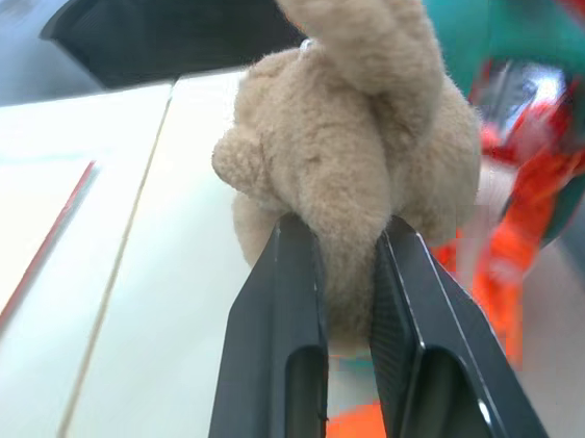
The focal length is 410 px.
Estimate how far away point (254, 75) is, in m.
0.10
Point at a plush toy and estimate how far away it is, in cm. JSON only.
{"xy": [352, 147], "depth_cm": 7.6}
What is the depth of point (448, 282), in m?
0.07
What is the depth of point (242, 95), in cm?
9.6
